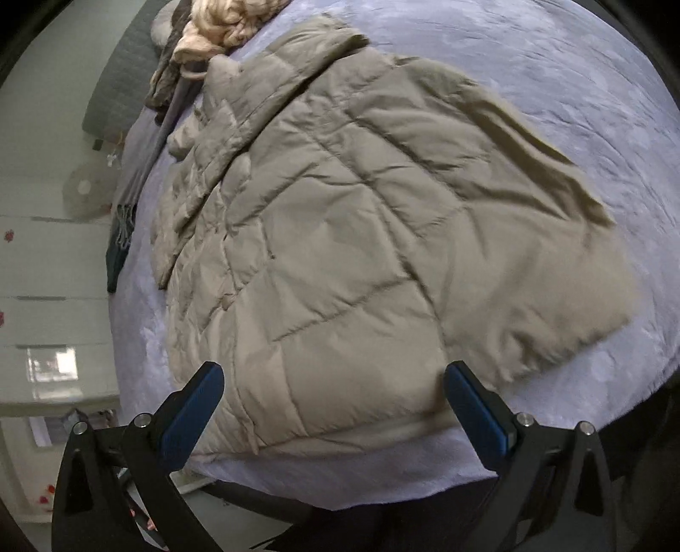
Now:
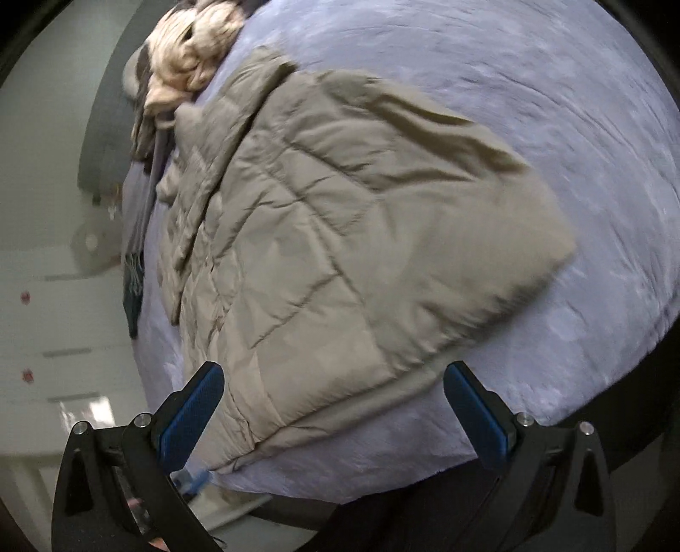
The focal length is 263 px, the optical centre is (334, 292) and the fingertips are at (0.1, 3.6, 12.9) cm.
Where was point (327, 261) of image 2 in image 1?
[397, 261]
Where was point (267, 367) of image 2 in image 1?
[297, 367]
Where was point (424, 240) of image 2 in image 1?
[519, 266]
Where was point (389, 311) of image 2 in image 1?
[473, 333]
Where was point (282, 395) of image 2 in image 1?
[315, 405]
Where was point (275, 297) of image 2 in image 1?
[320, 287]
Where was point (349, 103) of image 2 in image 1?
[439, 97]
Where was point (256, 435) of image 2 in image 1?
[262, 439]
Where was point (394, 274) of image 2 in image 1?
[481, 294]
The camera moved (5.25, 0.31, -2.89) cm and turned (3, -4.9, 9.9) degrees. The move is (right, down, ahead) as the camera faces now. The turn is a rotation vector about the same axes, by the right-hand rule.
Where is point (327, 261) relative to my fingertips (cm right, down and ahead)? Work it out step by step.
Match in image 1: (397, 261)
Lens distortion: small
Without the rotation = (397, 261) rotated by (-3, 4.9, -9.9) degrees = (416, 262)
Shift in x = 416 - 327 = 89 px
Pixels from centre = 416 - 334 = 82 px
Depth = (focal length * move right - pixels from centre * move ahead) / shift = (263 * 5.25 - 82 * (-2.89)) / 89 = (1380.75 - (-236.98)) / 89 = 1617.73 / 89 = 18.2 cm
Right of the camera = (x - centre x) * depth / focal length = (327 - 334) * 18.2 / 263 = -0.5 cm
Down from the camera = (y - centre y) * depth / focal length = (261 - 292) * 18.2 / 263 = -2.1 cm
Offset = (right, down, depth) - fingertips = (-0.5, -2.1, 18.2) - (0.1, 3.6, 12.9) = (-0.6, -5.7, 5.3) cm
Between the fingers? no
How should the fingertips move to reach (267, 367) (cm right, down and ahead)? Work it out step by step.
Match in image 1: (297, 367)
Lens distortion: small
Without the rotation = (297, 367) rotated by (-3, 4.9, -9.9) degrees = (334, 385)
Shift in x = 334 - 267 = 67 px
Pixels from centre = 334 - 334 = 0 px
Depth = (focal length * move right - pixels from centre * move ahead) / shift = (263 * 5.25 - 0 * (-2.89)) / 67 = (1380.75 - 0) / 67 = 1380.75 / 67 = 20.6 cm
Right of the camera ≈ -5.5 cm
Down from the camera ≈ 6.2 cm
Offset = (right, down, depth) - fingertips = (-5.5, 6.2, 20.6) - (0.1, 3.6, 12.9) = (-5.6, 2.6, 7.7) cm
Between the fingers? no
